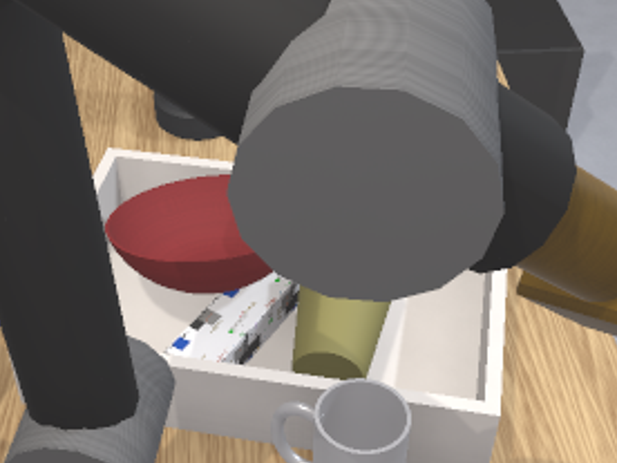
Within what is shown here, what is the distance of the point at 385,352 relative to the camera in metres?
0.89

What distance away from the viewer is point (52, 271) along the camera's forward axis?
1.638ft

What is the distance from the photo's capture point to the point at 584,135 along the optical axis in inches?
87.87

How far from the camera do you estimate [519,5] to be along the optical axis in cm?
206.5

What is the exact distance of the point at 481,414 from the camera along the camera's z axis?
755 mm

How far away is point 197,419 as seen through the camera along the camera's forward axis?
0.82 m

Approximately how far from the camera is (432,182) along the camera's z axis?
315 millimetres

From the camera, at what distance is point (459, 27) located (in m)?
0.34

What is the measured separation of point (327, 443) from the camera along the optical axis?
69.3 cm
